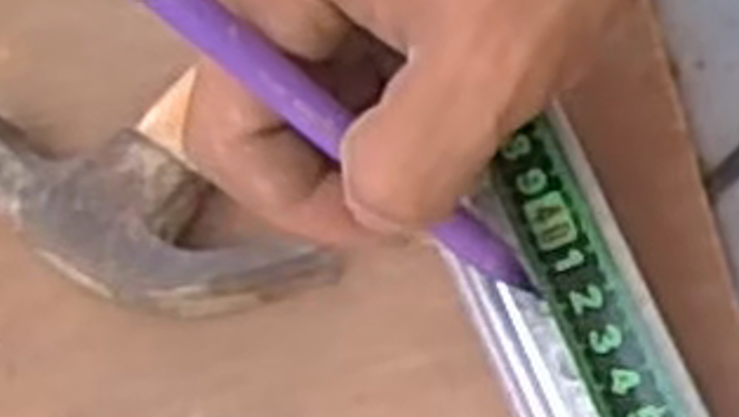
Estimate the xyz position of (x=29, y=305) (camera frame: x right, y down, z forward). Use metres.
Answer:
(-0.088, 0.025, 0.464)

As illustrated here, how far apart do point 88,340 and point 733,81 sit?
0.626ft

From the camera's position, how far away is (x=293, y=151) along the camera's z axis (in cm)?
34.7

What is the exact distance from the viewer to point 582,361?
14.85 inches

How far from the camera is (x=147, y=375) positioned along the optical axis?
449 mm

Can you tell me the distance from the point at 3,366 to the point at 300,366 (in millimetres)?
76

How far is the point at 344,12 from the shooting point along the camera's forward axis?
33.8 cm

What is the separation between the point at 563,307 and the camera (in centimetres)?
38.1

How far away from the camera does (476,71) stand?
315 mm

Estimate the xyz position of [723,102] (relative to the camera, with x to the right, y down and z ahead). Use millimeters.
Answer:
(100, -30, 485)

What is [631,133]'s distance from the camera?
0.461m

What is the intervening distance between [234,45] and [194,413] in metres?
0.142

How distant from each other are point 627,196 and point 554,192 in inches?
2.68

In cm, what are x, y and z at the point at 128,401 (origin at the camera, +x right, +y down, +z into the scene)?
(-6.0, 4.8, 44.6)

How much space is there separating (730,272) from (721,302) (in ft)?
0.035

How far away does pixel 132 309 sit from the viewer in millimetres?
456

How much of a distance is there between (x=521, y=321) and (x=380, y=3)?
0.281 feet

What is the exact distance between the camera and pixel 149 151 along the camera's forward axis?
1.485 feet
